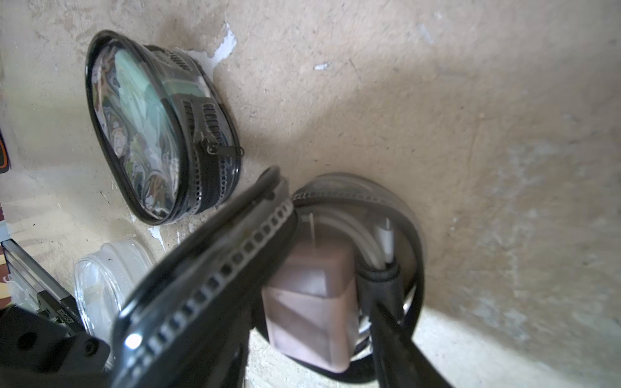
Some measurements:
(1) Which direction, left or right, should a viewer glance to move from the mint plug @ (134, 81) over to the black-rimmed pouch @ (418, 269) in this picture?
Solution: right
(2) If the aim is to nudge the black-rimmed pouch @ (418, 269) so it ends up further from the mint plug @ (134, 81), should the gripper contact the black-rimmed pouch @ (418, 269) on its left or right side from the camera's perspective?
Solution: left
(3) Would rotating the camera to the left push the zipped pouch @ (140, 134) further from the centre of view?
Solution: no
